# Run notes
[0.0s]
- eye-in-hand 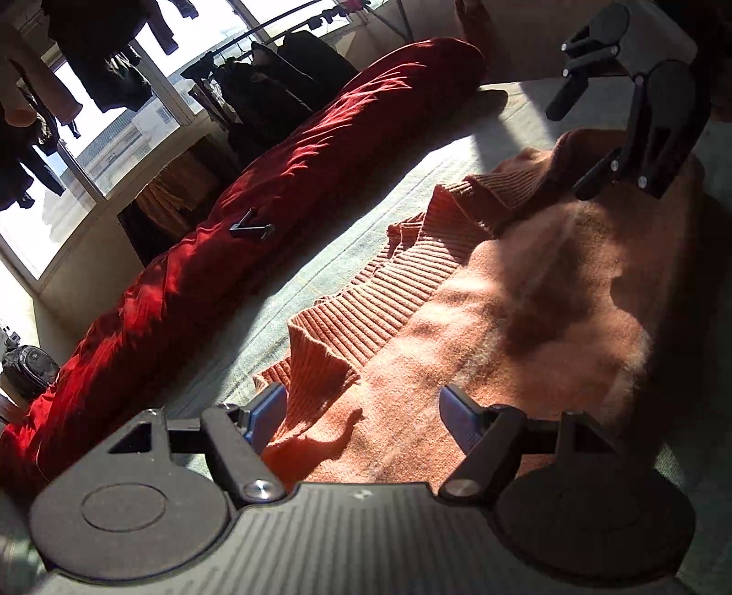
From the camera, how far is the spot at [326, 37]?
196.1 centimeters
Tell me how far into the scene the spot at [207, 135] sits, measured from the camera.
145.7 centimeters
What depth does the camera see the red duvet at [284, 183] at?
61.4 centimeters
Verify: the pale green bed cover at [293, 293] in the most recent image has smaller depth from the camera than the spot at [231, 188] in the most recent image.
Yes
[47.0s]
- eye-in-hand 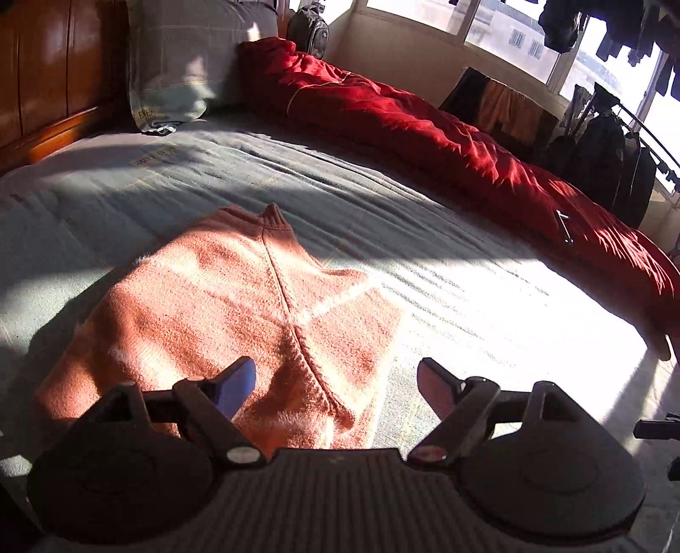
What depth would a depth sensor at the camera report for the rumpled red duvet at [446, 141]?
72.0 centimeters
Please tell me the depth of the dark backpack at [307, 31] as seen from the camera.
117.3 centimeters
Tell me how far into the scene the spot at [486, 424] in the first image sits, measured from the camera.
10.6 centimeters
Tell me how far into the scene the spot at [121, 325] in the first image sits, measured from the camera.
62.6 centimeters
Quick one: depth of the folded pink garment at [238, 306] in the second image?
23.4 centimeters
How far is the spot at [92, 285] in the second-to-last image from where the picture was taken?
173.4 centimeters
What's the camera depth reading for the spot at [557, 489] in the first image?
5.4 centimeters
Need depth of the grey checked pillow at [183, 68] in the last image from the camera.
54.5 centimeters
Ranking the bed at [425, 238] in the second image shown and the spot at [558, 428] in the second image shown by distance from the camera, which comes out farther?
The bed at [425, 238] in the second image shown
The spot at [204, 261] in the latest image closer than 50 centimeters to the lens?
Yes
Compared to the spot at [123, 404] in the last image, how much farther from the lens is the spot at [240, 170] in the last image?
43.6 centimeters
